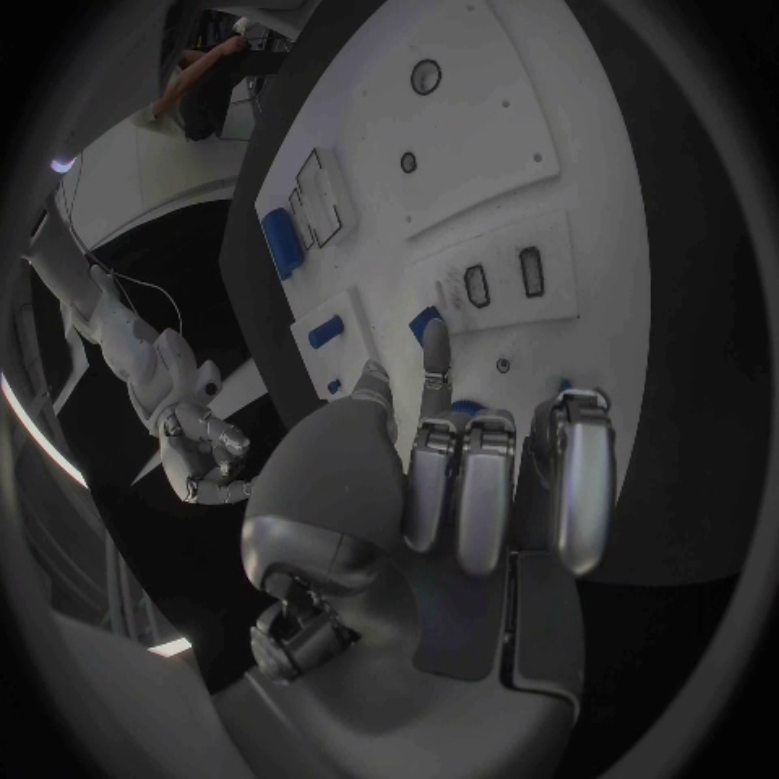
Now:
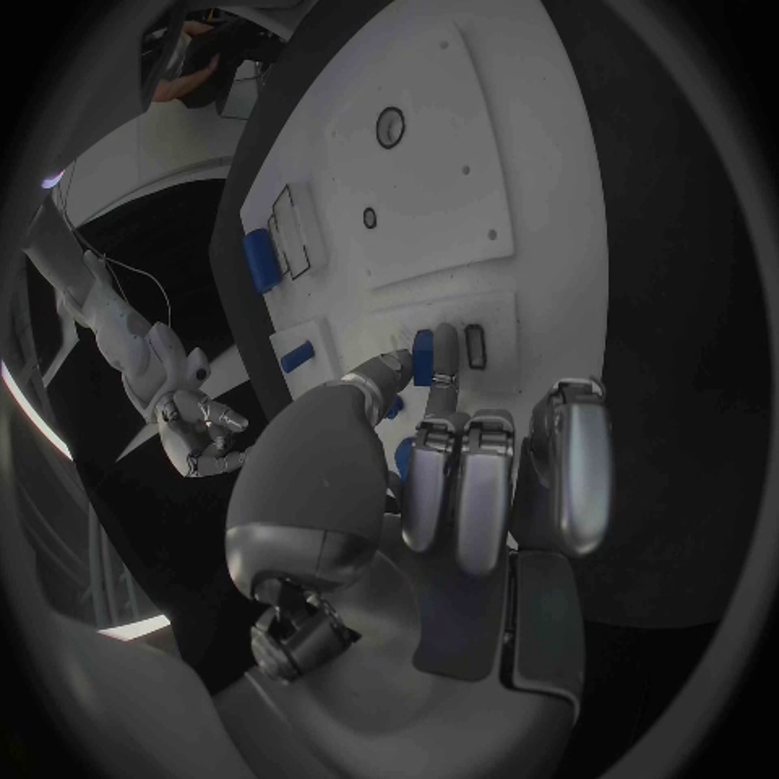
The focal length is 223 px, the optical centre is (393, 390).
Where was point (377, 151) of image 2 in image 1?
[413, 99]
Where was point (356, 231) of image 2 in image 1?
[393, 180]
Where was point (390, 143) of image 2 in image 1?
[426, 90]
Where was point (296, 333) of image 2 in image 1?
[321, 311]
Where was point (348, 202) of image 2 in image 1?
[382, 153]
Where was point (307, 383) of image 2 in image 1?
[334, 368]
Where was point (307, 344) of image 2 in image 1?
[335, 319]
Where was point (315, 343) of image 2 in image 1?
[345, 315]
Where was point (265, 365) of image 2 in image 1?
[283, 366]
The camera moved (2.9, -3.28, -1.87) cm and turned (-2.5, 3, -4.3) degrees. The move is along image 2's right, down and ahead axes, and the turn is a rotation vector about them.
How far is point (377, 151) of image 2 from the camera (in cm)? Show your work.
Match in image 1: (413, 99)
Lens distortion: too large to triangulate
Depth by eye ≈ 10.8 cm
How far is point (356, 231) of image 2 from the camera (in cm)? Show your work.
Match in image 1: (393, 180)
Lens distortion: too large to triangulate
Depth by eye ≈ 14.4 cm
